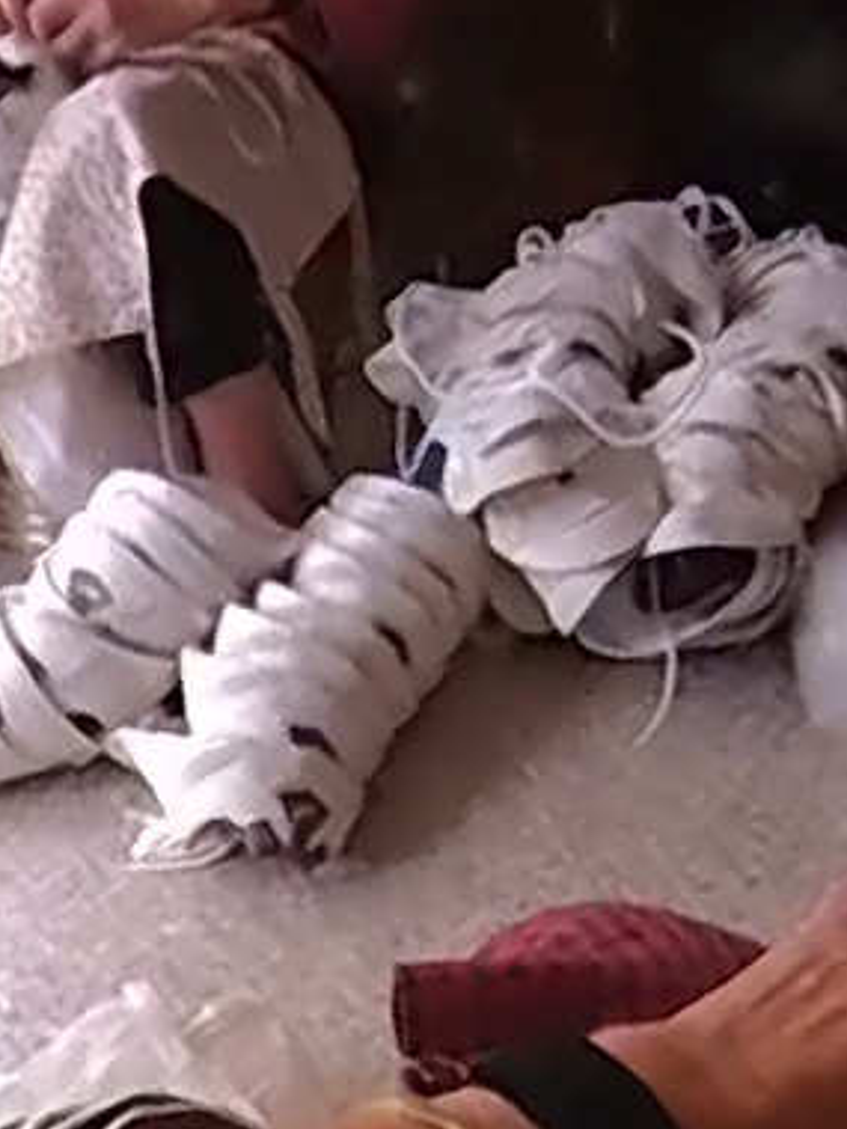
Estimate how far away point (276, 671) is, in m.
1.307
